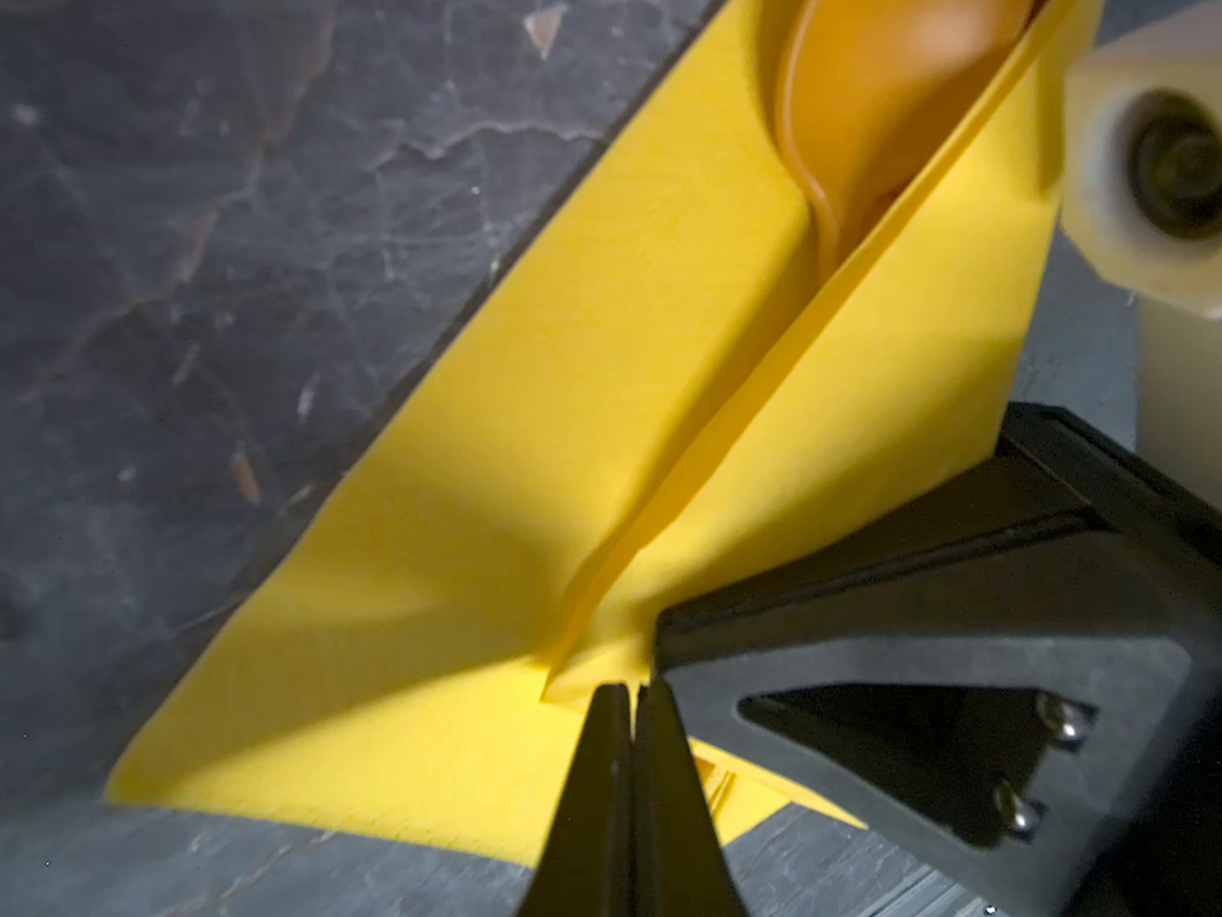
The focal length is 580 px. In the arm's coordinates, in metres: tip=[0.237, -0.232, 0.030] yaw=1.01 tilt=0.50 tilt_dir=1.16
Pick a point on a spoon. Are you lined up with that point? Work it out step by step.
Spoon: at (912, 35)
Going straight down, the gripper lands at: (585, 655)
Error right in the picture ~ 0.053 m
Error up in the picture ~ 0.095 m
Picture right, in the arm's axes = (cos(yaw), sin(yaw)) = (cos(1.01), sin(1.01)) = (0.532, 0.847)
Picture up, in the arm's axes = (-sin(yaw), cos(yaw)) = (-0.847, 0.532)
Move = error right * picture right + error up * picture up = 0.053 * (0.532, 0.847) + 0.095 * (-0.847, 0.532) = (-0.052, 0.095) m
Target = tip + move = (0.237, -0.232) + (-0.052, 0.095) = (0.185, -0.137) m
Length of the move = sqrt((-0.052)**2 + 0.095**2) = 0.108 m
Lined up (within 0.02 m)? 0.108 >= 0.02, so no
